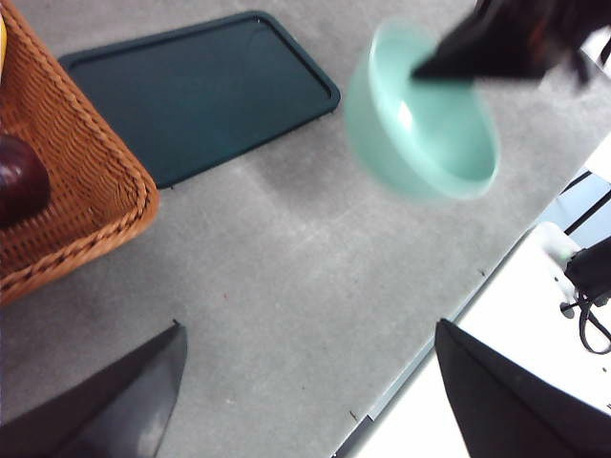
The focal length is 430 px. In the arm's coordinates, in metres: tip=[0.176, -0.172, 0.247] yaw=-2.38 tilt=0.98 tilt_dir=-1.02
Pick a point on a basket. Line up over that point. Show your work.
Basket: pixel (67, 191)
Spot straight below the gripper: (216, 447)
Error right in the picture ~ -0.142 m
Error up in the picture ~ 0.174 m
Picture right, in the arm's axes = (cos(yaw), sin(yaw)) = (cos(-2.38), sin(-2.38)) = (-0.724, -0.690)
Picture up, in the arm's axes = (-sin(yaw), cos(yaw)) = (0.690, -0.724)
Move = error right * picture right + error up * picture up = -0.142 * (-0.724, -0.690) + 0.174 * (0.690, -0.724) = (0.223, -0.028) m
Goal = tip + move = (0.176, -0.172) + (0.223, -0.028) = (0.399, -0.200) m
Distance to move = sqrt(0.223**2 + (-0.028)**2) = 0.225 m
Lined up before moving (within 0.02 m)? 0.225 >= 0.02, so no
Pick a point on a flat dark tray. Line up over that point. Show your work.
Flat dark tray: pixel (201, 91)
Spot straight below the gripper: (216, 447)
Error right in the picture ~ -0.059 m
Error up in the picture ~ 0.327 m
Picture right, in the arm's axes = (cos(yaw), sin(yaw)) = (cos(-2.38), sin(-2.38)) = (-0.724, -0.690)
Picture up, in the arm's axes = (-sin(yaw), cos(yaw)) = (0.690, -0.724)
Move = error right * picture right + error up * picture up = -0.059 * (-0.724, -0.690) + 0.327 * (0.690, -0.724) = (0.268, -0.196) m
Goal = tip + move = (0.176, -0.172) + (0.268, -0.196) = (0.444, -0.368) m
Distance to move = sqrt(0.268**2 + (-0.196)**2) = 0.332 m
Lined up before moving (within 0.02 m)? 0.332 >= 0.02, so no
